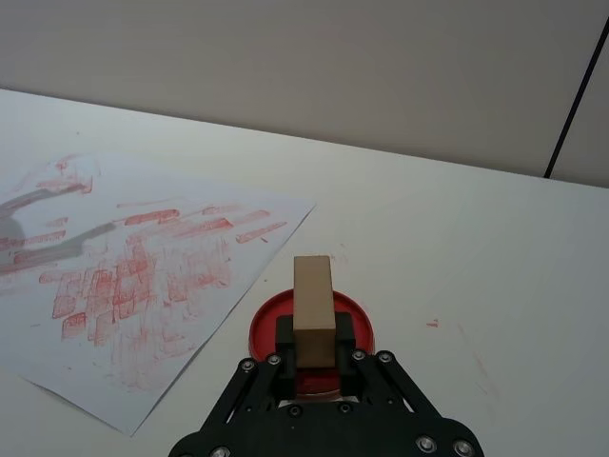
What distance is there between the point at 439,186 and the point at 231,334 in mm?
224

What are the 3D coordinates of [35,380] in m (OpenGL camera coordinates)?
(-0.150, -0.084, -0.205)

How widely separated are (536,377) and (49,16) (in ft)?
2.048

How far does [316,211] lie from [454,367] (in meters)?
0.157

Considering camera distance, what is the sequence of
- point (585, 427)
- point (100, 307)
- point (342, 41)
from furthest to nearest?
1. point (342, 41)
2. point (100, 307)
3. point (585, 427)

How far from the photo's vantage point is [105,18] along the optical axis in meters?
0.443

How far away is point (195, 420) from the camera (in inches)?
7.39

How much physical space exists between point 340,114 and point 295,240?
185 millimetres

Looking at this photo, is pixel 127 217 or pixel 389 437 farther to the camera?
pixel 127 217

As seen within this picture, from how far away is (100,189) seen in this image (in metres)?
0.332

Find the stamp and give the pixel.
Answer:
(314,303)

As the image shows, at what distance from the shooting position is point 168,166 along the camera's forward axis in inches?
14.19

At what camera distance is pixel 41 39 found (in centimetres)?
48.7

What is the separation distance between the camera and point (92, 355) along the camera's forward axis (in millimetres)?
216

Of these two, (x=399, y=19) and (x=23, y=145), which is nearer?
(x=399, y=19)

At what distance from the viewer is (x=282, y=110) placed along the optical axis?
0.429 metres

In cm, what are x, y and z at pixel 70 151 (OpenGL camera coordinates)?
(-24.3, 7.9, -38.3)

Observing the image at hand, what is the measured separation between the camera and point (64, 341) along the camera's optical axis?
0.730 feet
